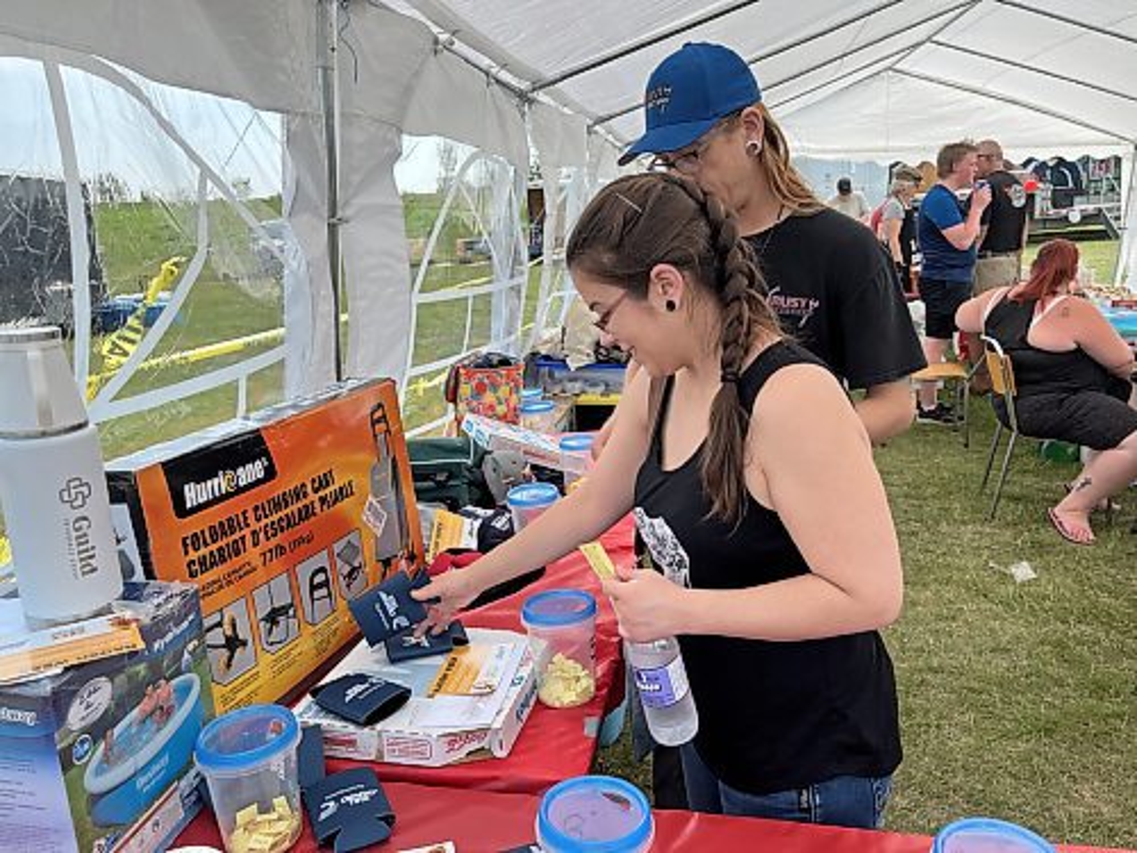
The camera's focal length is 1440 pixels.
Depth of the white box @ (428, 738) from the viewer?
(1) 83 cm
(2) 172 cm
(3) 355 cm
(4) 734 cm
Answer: 2
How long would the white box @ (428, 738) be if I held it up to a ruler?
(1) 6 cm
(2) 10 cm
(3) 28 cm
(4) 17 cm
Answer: 3
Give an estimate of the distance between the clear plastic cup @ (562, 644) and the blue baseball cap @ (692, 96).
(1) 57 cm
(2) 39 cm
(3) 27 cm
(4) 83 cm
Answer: 4
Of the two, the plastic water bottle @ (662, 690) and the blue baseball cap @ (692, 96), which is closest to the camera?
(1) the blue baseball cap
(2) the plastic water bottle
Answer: 2
